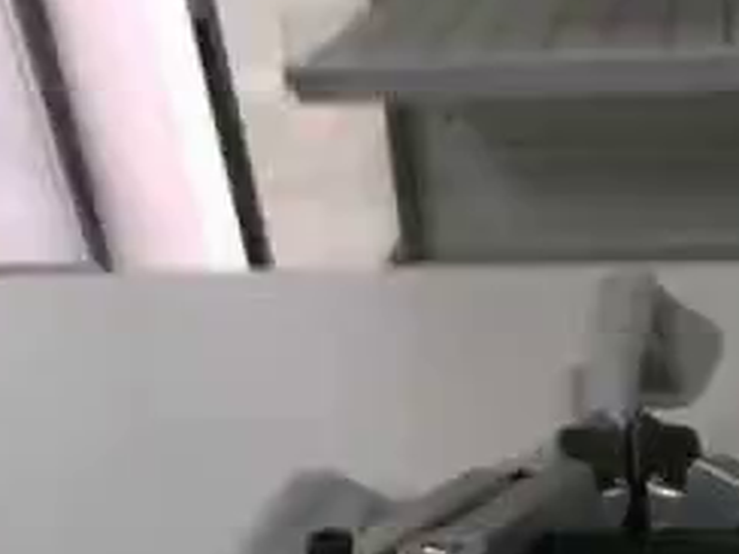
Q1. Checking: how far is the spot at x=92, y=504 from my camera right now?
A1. about 12.6 in

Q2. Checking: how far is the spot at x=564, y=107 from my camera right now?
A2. about 50.2 in

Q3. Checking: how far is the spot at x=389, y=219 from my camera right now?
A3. about 67.1 in

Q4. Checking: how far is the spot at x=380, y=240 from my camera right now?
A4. about 68.1 in

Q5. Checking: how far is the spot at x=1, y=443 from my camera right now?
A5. about 14.2 in

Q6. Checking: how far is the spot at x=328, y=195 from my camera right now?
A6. about 68.2 in

